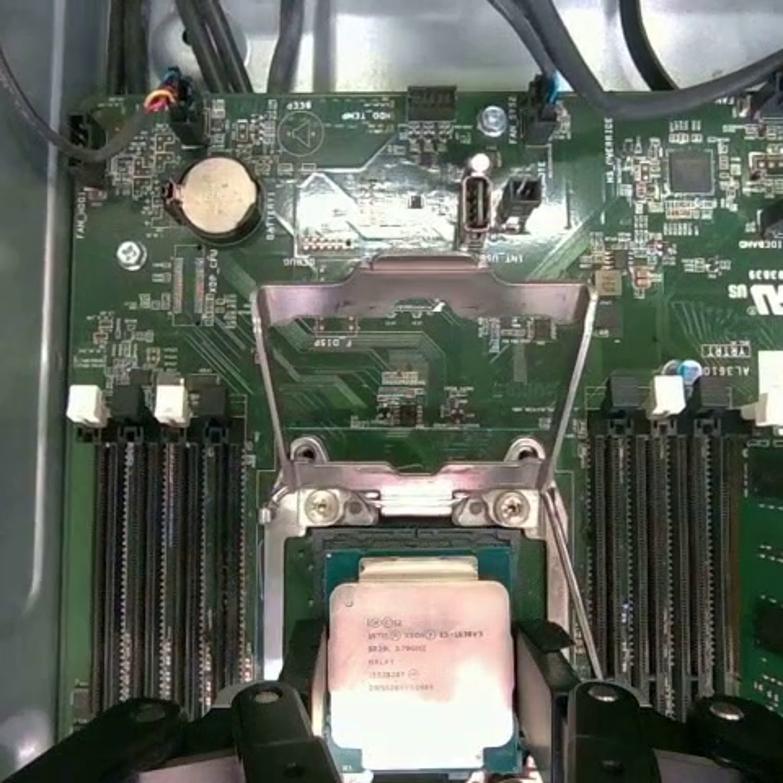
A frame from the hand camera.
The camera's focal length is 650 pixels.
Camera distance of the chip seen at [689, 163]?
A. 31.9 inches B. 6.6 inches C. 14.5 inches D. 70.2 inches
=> B. 6.6 inches
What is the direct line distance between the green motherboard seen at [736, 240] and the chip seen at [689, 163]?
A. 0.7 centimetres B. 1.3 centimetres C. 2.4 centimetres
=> C. 2.4 centimetres
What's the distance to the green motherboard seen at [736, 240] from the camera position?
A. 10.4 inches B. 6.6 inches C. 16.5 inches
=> B. 6.6 inches
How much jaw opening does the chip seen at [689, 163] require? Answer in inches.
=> 0.4 inches
